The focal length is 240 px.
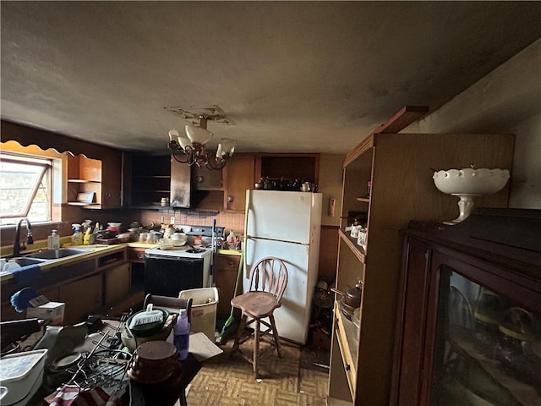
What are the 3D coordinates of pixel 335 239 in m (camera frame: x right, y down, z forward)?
(0.81, 0.46, 3.04)

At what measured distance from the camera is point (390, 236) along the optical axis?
3.20 ft

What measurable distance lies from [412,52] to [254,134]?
1477 mm

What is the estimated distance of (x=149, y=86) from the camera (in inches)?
46.4

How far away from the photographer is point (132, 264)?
11.2 feet

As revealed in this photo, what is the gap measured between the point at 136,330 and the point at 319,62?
140 cm

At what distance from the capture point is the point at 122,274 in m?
3.14

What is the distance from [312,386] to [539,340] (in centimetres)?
196

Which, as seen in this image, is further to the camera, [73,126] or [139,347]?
[73,126]

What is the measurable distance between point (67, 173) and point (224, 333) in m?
2.62

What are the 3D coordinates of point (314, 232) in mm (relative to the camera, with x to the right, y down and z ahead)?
(478, 314, 2615)

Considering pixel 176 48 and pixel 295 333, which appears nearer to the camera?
pixel 176 48

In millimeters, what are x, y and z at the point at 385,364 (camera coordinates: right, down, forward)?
(475, 668, 1008)

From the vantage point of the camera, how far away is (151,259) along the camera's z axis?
2809 mm

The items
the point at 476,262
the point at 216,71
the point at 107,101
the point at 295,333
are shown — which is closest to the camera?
the point at 476,262

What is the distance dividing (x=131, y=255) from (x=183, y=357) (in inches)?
91.3

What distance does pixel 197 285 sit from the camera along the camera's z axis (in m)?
2.72

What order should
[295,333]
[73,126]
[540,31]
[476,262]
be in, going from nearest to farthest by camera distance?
[476,262] → [540,31] → [73,126] → [295,333]

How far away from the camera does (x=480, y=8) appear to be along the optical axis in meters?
0.61

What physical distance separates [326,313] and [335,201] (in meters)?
1.29

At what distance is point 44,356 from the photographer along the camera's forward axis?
0.94 metres

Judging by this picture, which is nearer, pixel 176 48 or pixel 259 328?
pixel 176 48

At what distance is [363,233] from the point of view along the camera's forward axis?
4.22 feet
